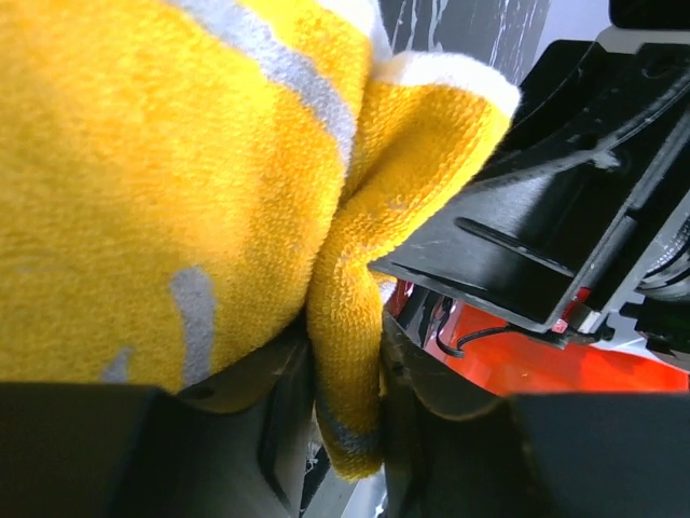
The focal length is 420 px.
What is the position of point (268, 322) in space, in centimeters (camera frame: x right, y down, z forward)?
(-1.9, 1.5, 10.4)

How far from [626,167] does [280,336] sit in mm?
122

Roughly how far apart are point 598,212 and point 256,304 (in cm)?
11.8

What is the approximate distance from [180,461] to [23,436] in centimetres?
1.3

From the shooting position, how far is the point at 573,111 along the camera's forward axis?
0.166 metres

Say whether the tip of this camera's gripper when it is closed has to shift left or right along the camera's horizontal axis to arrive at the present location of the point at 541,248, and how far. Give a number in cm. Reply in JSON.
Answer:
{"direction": "right", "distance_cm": 7.2}

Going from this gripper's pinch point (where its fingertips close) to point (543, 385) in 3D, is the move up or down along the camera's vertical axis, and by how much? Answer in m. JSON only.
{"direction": "down", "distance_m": 0.197}

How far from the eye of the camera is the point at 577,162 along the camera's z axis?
5.15 inches

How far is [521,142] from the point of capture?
16.2cm

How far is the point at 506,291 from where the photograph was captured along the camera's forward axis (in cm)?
15.4

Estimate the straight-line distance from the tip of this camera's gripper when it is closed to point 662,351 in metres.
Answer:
0.222

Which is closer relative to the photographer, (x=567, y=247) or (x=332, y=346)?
(x=332, y=346)

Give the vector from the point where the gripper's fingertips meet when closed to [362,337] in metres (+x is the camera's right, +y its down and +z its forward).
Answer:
(0.006, 0.000, -0.039)

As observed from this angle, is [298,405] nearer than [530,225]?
Yes

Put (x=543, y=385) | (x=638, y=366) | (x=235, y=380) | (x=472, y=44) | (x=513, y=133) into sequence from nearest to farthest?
(x=235, y=380)
(x=513, y=133)
(x=472, y=44)
(x=638, y=366)
(x=543, y=385)

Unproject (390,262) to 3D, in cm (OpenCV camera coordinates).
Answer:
(1.4, 0.0, 13.1)

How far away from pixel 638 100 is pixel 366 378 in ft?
0.393

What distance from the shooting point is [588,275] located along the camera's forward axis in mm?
149

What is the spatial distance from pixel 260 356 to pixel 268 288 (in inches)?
0.62

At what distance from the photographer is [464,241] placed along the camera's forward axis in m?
0.138

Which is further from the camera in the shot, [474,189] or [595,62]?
[595,62]

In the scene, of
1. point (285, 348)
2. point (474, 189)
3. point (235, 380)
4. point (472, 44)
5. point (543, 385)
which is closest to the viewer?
point (235, 380)

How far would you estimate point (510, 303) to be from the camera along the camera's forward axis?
153mm

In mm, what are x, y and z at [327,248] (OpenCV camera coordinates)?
(-5, -4, 106)

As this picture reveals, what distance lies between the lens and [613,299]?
0.153 metres

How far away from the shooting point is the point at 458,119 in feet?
0.311

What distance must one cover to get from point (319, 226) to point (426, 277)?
0.051 m
